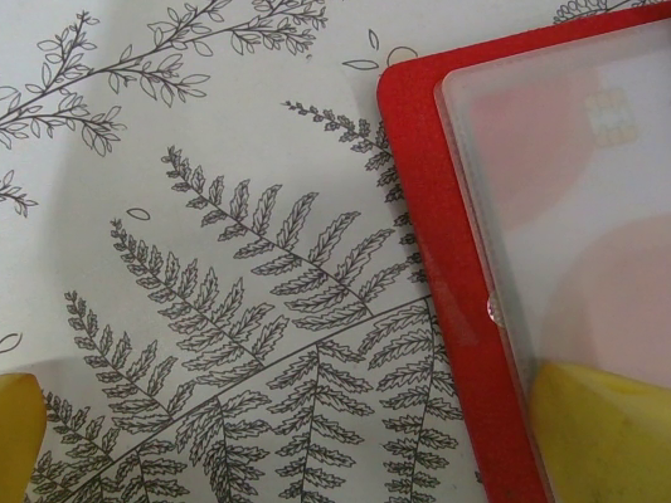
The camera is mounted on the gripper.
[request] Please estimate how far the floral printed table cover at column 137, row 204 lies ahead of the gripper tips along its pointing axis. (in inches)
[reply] Approximately 1.1 in.
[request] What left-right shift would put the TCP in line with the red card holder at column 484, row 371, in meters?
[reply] Right: 0.039 m.
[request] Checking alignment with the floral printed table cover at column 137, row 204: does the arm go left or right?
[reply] Left.
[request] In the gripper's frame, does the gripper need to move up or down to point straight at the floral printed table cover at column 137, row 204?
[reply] Up.
